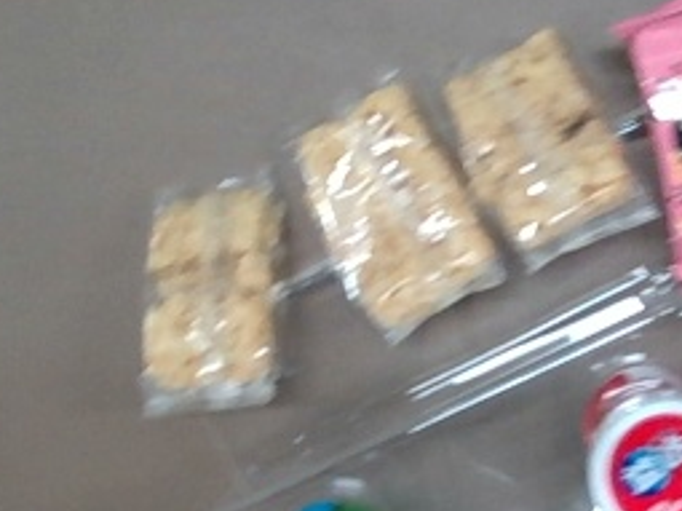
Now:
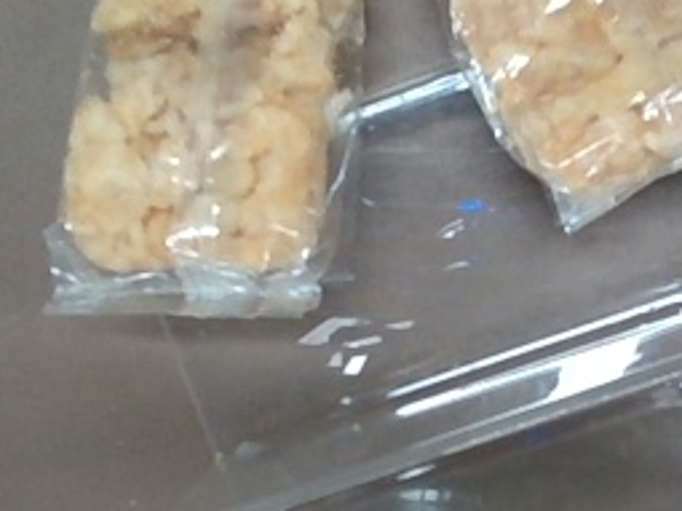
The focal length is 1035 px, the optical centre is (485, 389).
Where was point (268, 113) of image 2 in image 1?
[240, 305]
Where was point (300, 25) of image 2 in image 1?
[251, 255]
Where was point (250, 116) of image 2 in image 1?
[231, 307]
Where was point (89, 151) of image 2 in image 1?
[154, 334]
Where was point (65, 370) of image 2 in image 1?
[152, 438]
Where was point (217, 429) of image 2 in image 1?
[237, 460]
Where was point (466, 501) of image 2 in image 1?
[375, 484]
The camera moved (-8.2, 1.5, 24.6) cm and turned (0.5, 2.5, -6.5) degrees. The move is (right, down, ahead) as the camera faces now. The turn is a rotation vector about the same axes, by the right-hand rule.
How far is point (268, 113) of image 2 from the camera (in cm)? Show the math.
In image 1: (240, 305)
Lens distortion: small
Without the rotation = (240, 305) rotated by (-0.5, -2.5, 6.5) degrees = (203, 283)
Parallax in y = 283 - 113 = 170 px
Pixels from centre = 283 - 389 = -106 px
Depth = (focal length · move down - pixels from centre · move ahead) / parallax = (1035 · 1.5 - (-106) · 24.6) / 170 = (1552.5 - (-2607.6)) / 170 = 4160.1 / 170 = 24.5 cm
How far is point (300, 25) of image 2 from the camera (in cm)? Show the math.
In image 1: (251, 255)
Lens distortion: small
Without the rotation = (251, 255) rotated by (-0.5, -2.5, 6.5) degrees = (220, 234)
Parallax in y = 234 - 25 = 209 px
Pixels from centre = 234 - 389 = -155 px
Depth = (focal length · move down - pixels from centre · move ahead) / parallax = (1035 · 1.5 - (-155) · 24.6) / 209 = (1552.5 - (-3813)) / 209 = 5365.5 / 209 = 25.7 cm
